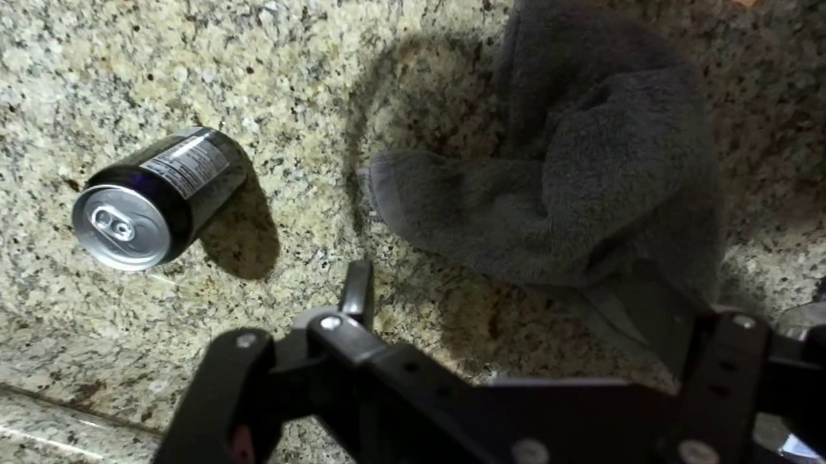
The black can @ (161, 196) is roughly 6.6 centimeters across.
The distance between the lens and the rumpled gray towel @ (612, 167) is 26.8 centimeters.
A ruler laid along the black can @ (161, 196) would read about 12.7 centimeters.
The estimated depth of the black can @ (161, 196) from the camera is 26.6 centimeters.
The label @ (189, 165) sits 29.7 centimeters from the camera.
